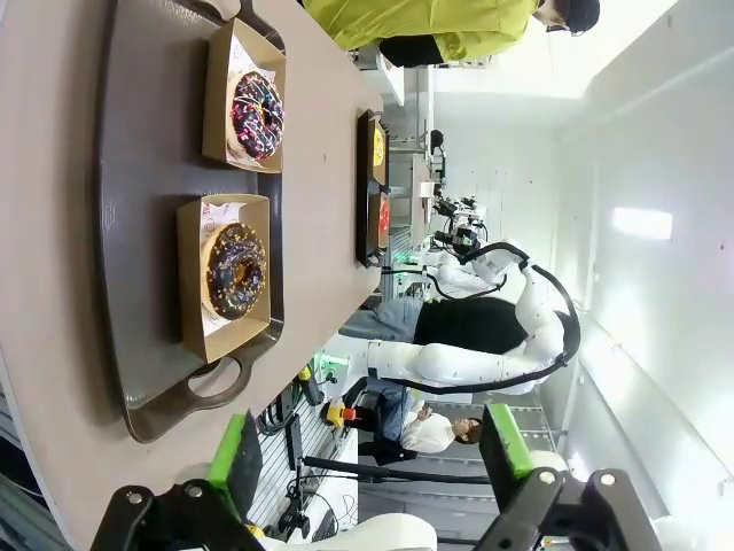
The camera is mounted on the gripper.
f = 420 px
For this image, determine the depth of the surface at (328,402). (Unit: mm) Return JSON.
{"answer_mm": 1285}
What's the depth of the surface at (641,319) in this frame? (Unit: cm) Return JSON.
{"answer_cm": 272.4}
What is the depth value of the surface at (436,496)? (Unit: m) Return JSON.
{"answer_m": 3.673}
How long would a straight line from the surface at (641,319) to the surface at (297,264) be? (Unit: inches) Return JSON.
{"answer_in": 121.6}
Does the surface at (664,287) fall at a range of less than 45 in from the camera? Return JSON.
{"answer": false}
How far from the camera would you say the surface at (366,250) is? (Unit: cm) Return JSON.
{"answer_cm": 98.5}
